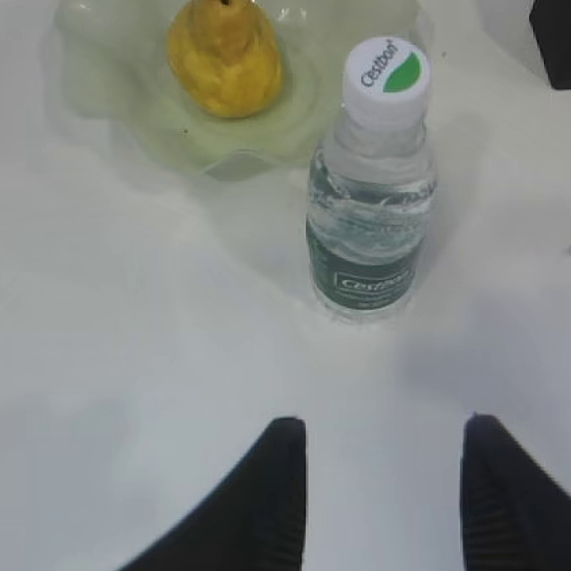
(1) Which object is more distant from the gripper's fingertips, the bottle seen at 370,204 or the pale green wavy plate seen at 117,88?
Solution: pale green wavy plate
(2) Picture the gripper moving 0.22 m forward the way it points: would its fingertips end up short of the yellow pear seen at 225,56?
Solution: yes
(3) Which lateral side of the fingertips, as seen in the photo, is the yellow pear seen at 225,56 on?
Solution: left
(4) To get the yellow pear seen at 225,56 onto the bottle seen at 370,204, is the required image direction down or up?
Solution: down
